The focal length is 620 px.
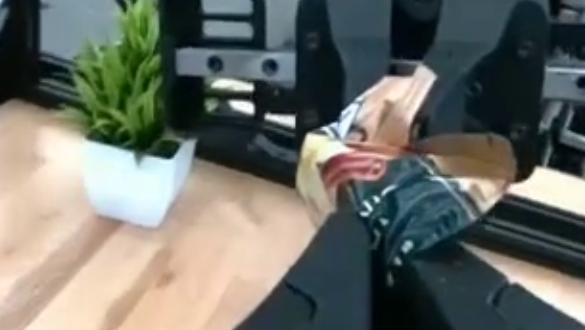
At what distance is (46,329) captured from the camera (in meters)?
0.38

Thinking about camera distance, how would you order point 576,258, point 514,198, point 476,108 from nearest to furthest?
1. point 476,108
2. point 576,258
3. point 514,198

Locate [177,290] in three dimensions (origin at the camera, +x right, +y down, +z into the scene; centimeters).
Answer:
(-7.6, 8.3, 42.2)

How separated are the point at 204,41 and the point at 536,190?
458 mm

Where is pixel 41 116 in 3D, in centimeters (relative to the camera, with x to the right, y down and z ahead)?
(-23.0, -4.6, 57.8)

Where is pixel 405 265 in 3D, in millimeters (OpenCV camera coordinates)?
(16, 14, 86)

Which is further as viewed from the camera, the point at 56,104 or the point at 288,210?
the point at 56,104

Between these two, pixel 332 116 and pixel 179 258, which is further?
pixel 179 258

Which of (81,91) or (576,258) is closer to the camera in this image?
(81,91)

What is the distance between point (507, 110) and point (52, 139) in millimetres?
461

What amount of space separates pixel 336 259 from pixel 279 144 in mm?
469

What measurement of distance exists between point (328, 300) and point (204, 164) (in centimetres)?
49.5

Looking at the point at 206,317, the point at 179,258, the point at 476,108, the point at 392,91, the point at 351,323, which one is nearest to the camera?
the point at 351,323

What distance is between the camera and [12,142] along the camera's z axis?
53.4 centimetres

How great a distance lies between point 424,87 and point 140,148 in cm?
31.9

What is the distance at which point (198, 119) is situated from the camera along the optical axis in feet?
0.76

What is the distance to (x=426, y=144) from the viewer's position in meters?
0.14

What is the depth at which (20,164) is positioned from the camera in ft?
1.68

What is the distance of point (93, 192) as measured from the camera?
462 millimetres

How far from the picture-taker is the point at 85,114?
43.6cm

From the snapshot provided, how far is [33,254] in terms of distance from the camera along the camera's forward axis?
429 mm

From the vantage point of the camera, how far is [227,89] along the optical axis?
0.23 meters

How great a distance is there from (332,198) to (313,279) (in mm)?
36
